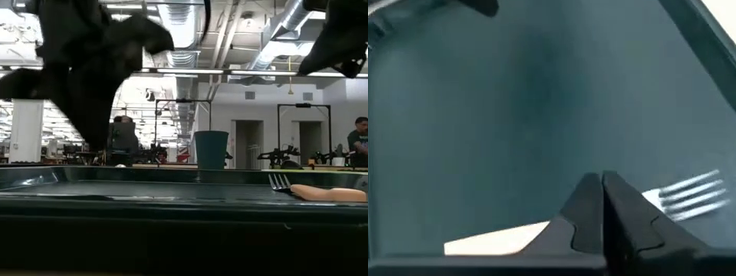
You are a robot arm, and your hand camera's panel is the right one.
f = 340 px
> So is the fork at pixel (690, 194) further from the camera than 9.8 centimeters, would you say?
yep
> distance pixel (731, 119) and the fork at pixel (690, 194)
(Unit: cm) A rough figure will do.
7 centimeters
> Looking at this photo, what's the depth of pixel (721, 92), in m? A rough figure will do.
0.26 meters
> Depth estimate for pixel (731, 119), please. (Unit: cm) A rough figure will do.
25 centimeters
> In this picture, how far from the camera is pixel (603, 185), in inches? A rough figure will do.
4 inches
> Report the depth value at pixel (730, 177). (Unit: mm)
234 millimeters
